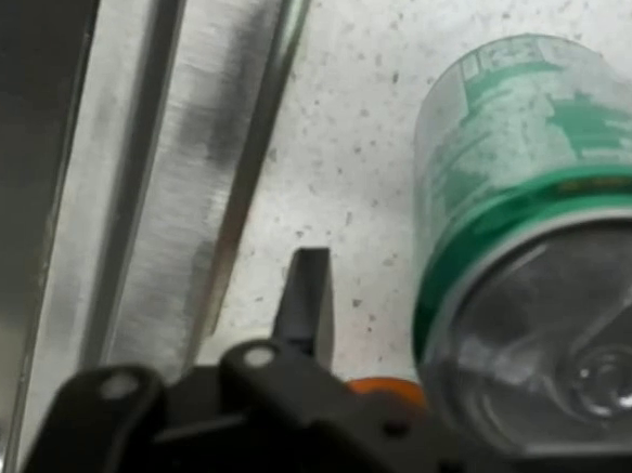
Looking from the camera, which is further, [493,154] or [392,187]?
[392,187]

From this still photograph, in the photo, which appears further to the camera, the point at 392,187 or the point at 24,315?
the point at 24,315

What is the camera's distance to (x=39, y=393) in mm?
263

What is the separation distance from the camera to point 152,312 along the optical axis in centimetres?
23.8

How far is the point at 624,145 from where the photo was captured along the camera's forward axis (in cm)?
12.6

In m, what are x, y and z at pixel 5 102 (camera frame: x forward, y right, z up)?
(0.363, -0.136, 0.060)

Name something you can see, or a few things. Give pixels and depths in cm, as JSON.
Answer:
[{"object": "green can", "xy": [552, 141], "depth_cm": 12.9}, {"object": "steel sink", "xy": [205, 77], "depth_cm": 20.4}]

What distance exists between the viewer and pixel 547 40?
0.187m

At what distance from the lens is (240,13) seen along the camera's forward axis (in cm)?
19.5

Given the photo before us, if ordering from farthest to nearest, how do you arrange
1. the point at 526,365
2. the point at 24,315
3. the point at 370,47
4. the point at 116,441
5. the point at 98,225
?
the point at 24,315, the point at 98,225, the point at 370,47, the point at 526,365, the point at 116,441

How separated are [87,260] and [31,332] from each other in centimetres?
3.6

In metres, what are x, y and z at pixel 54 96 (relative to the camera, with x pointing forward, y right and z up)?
(0.359, -0.114, 0.062)

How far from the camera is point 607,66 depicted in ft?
0.590

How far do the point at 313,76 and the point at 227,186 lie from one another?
39mm

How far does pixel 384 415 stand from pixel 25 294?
34.5 centimetres

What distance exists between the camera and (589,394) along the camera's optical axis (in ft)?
0.417

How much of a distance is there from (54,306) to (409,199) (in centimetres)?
11.1

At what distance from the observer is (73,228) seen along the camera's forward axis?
0.767ft
